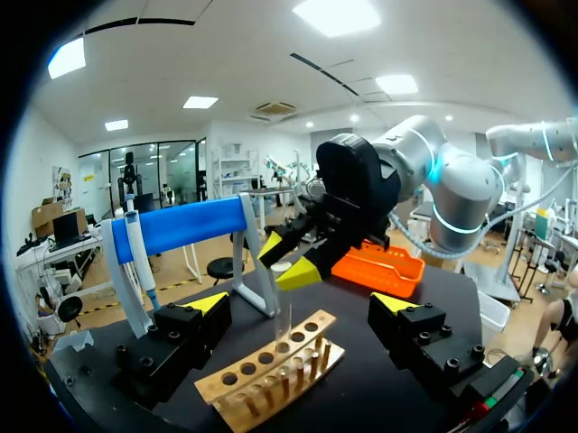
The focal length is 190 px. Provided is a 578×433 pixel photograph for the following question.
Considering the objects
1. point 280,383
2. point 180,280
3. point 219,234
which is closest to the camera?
point 280,383

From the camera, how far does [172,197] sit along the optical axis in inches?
61.77

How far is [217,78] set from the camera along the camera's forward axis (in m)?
2.061

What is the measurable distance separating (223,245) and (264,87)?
9.111ft

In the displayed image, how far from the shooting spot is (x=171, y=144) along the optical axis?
436.9 centimetres

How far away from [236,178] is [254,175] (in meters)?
0.697

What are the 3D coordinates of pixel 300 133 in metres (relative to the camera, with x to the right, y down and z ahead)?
(0.079, -3.173, 6.117)

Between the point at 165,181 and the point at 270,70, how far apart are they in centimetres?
430.8

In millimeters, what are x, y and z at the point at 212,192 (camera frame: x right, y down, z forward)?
(-2203, -850, 4566)

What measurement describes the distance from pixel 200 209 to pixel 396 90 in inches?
137.52

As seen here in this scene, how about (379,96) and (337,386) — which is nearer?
(337,386)

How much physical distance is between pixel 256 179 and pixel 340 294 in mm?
5027

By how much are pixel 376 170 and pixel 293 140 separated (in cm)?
642.9

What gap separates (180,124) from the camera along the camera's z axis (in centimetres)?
388.0

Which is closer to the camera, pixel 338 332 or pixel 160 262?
pixel 338 332

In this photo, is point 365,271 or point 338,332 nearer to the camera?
point 338,332

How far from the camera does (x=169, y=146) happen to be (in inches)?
171.02

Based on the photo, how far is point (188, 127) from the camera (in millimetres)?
4284

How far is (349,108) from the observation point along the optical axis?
344.6cm

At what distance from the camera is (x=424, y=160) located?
0.208m

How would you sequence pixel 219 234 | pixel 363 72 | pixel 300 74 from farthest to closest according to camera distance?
pixel 300 74 > pixel 363 72 > pixel 219 234

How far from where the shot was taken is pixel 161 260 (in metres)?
2.221

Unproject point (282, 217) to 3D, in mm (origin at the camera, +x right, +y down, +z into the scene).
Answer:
(-365, -175, 4446)
